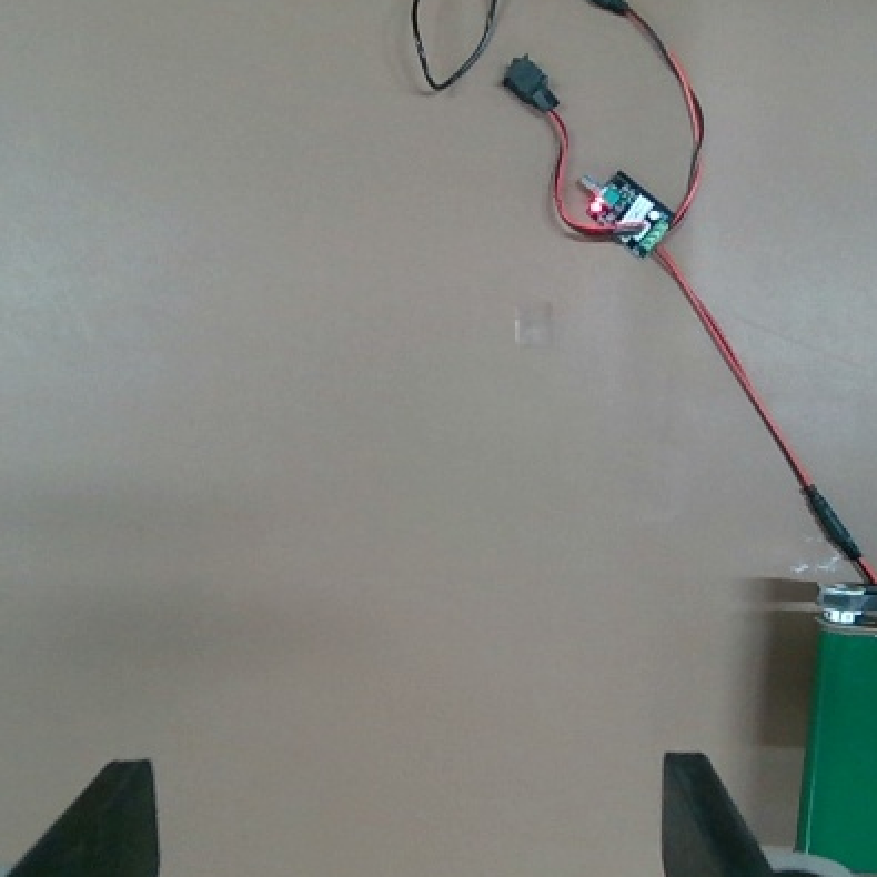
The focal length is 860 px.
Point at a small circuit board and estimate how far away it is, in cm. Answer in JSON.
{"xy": [622, 207], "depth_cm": 56.0}
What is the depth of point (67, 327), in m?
0.564
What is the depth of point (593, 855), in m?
0.598
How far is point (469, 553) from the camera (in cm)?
58.2
